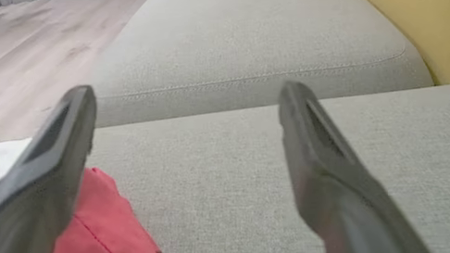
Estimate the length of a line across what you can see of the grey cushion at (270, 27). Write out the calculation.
Actual size ≈ 50.6 cm
Endpoints: (107, 48), (382, 14)
Size in pixels = √((382 - 107)² + (48 - 14)²) = 277 px
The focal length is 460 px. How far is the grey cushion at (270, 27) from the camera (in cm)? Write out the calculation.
Depth = focal length × actual size / size in pixels = 460 × 50.6 / 277 = 84.0 cm
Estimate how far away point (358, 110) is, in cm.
44.4
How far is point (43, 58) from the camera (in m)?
2.244
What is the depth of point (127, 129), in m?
0.515
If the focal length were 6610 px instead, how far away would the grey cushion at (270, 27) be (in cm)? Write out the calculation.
Depth = focal length × actual size / size in pixels = 6610 × 50.6 / 277 = 1207.5 cm
